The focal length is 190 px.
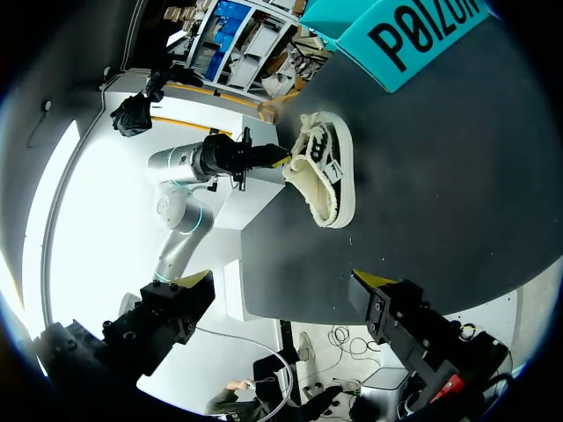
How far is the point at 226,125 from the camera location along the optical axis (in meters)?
1.93

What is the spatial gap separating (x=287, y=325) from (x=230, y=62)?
310.8 cm

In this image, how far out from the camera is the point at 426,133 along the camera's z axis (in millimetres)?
207

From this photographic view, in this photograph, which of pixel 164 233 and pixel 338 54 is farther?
pixel 164 233

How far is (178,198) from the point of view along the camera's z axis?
1.232ft

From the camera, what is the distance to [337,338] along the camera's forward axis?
1.13 m

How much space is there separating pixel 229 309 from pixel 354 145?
1535 millimetres

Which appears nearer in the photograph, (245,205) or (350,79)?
(350,79)

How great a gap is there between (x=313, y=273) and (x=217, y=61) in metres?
2.39

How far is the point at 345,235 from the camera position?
0.34m

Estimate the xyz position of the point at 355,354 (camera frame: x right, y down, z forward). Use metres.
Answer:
(0.508, 1.027, 0.939)

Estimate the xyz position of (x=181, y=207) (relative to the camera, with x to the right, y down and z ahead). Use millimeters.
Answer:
(-230, -6, 375)

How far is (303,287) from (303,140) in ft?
1.10

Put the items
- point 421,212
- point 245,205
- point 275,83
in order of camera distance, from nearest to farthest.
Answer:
point 421,212
point 245,205
point 275,83

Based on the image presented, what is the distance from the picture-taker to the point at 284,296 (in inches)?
18.80

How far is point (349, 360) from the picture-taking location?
96.0 centimetres

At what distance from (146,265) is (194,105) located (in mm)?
1786

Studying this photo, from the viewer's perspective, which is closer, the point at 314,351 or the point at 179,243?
the point at 179,243

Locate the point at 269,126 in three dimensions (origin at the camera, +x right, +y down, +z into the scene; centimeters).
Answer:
(-5.4, -31.7, 65.7)

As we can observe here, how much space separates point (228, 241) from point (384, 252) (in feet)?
5.18

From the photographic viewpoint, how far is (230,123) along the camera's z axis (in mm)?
1963

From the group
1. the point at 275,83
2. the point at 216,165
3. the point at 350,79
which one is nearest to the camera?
the point at 216,165

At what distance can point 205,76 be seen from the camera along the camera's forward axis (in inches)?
69.26
